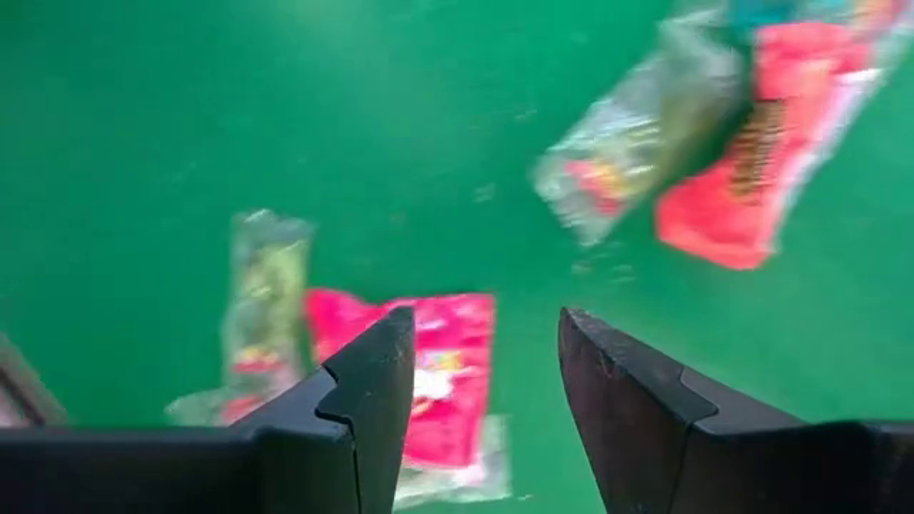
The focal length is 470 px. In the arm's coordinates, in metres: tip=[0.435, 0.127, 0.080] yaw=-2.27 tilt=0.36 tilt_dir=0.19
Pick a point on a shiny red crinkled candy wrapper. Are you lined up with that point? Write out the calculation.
Shiny red crinkled candy wrapper: at (454, 319)
Where the gripper would land: (537, 276)
Offset right in the image ≈ -0.032 m
Offset up in the image ≈ -0.019 m
Image right, in the arm's axes = (cos(yaw), sin(yaw)) = (cos(-2.27), sin(-2.27)) = (-0.644, -0.765)
Image up, in the arm's axes = (-sin(yaw), cos(yaw)) = (0.765, -0.644)
Move = offset right · image right + offset up · image up = -0.032 · (-0.644, -0.765) + (-0.019) · (0.765, -0.644) = (0.006, 0.037) m
Goal = tip + move = (0.435, 0.127) + (0.006, 0.037) = (0.441, 0.164) m
Length of the move = √(0.006² + 0.037²) = 0.037 m
Lined up (within 0.02 m)? 0.037 ≥ 0.02, so no
